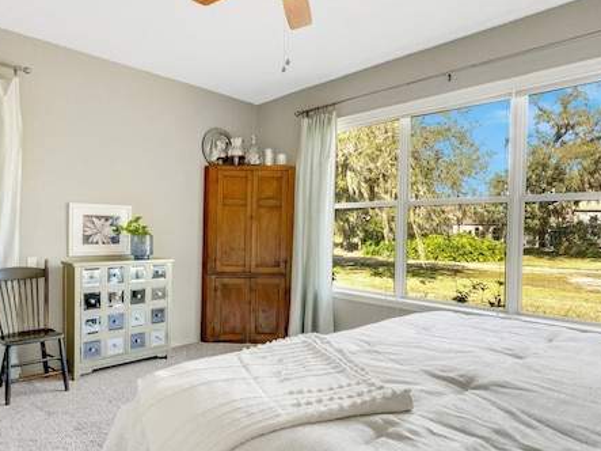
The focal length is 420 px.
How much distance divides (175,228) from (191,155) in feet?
2.59

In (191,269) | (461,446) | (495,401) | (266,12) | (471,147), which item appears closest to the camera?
(461,446)

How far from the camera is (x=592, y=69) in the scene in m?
2.83

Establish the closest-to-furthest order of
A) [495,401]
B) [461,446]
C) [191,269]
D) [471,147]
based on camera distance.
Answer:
[461,446], [495,401], [471,147], [191,269]

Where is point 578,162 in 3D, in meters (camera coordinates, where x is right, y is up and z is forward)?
(1.84, 0.42, 2.98)

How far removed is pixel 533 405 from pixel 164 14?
3.02 metres

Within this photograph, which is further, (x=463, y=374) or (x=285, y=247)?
(x=285, y=247)

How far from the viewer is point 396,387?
3.95 ft

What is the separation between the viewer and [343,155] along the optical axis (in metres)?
4.29

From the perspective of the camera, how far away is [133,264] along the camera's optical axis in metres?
3.45

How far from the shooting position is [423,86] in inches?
140

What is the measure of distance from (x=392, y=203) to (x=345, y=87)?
47.8 inches

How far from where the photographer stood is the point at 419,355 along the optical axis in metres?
1.61

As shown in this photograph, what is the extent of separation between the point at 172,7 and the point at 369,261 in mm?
2691

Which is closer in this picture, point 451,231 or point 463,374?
point 463,374

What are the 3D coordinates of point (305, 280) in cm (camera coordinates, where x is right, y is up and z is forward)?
(4, -55, 415)

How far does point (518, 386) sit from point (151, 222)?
3.43 meters

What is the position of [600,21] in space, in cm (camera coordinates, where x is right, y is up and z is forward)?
(182, 125, 276)

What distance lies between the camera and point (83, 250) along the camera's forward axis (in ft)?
11.4

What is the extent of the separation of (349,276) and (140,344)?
2.07 meters

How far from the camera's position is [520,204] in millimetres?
3162

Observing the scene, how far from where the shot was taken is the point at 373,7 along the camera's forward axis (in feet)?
9.35
